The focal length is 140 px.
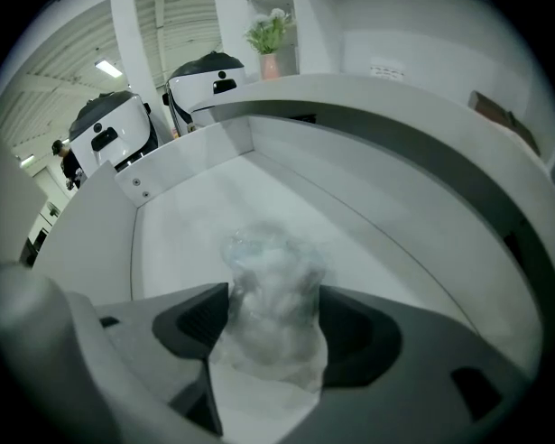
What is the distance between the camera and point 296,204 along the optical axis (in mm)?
169

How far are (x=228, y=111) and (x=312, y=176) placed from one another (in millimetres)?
214

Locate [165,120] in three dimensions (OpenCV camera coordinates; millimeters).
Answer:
(-1099, -1000, 916)

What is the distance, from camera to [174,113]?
0.689 meters

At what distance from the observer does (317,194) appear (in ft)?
0.584

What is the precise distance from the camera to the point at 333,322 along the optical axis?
65 mm

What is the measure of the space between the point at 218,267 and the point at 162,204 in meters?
0.182

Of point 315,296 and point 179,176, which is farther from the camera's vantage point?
point 179,176

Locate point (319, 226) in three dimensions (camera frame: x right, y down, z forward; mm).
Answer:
(46, 5, 145)

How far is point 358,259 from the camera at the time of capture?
4.60 inches

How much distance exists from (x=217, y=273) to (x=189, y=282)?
3.2cm

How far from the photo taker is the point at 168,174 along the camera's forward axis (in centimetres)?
21.2

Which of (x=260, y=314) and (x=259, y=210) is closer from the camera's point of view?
(x=260, y=314)

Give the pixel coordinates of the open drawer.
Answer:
(92, 233)

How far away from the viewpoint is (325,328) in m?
0.072

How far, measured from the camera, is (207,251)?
0.448ft

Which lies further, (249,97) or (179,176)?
(179,176)

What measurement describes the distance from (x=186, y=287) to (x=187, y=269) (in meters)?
0.020
